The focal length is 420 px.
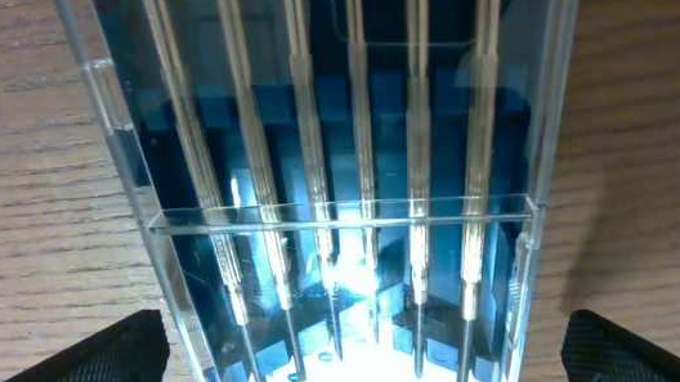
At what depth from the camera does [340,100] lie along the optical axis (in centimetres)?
7.1

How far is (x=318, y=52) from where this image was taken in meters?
0.068

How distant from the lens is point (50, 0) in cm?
7.5

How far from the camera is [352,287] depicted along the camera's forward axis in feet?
0.299

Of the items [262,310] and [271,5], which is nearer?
[271,5]

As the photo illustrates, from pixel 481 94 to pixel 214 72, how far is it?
45 millimetres

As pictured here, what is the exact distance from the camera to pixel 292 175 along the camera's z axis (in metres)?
0.079

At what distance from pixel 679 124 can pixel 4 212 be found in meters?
0.143

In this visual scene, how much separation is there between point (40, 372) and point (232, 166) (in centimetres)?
4.3

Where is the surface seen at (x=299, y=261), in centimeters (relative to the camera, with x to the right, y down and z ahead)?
(-0.8, 1.5, 8.9)

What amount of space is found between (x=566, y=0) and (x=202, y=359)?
0.105 metres

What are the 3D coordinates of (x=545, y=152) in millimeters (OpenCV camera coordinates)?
(39, -7, 77)

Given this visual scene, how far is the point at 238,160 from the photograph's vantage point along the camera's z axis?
0.258 feet

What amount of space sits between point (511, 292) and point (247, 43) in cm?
7.3

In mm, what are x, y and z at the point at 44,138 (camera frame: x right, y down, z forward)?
(-60, -11, 88)

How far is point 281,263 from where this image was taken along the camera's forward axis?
89 millimetres

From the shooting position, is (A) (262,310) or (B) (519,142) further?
(A) (262,310)

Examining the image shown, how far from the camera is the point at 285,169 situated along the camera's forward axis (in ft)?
0.259

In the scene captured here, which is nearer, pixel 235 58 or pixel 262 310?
pixel 235 58

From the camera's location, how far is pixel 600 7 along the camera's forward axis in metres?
0.068
